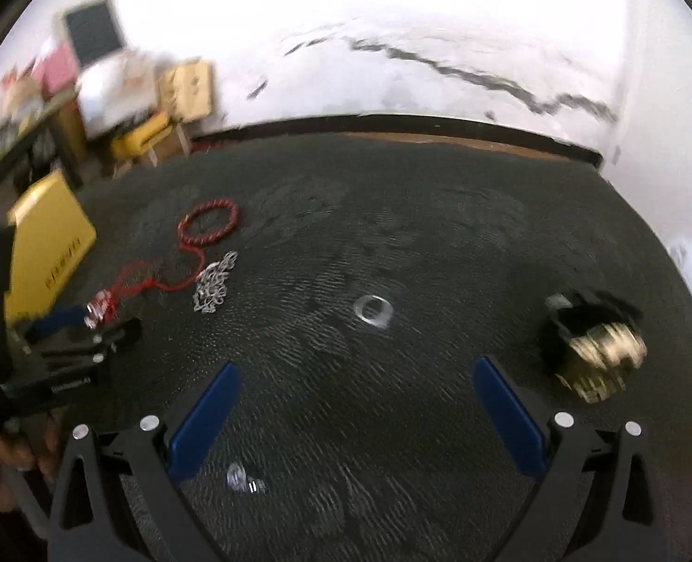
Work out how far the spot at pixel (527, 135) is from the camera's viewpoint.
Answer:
113.3 cm
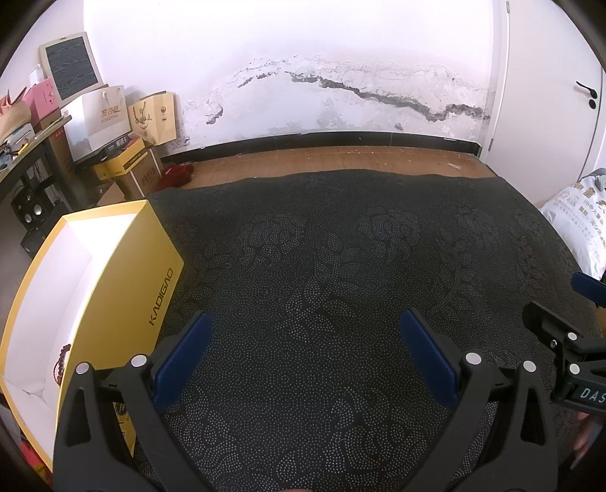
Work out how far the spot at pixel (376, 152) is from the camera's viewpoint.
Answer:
137.9 cm
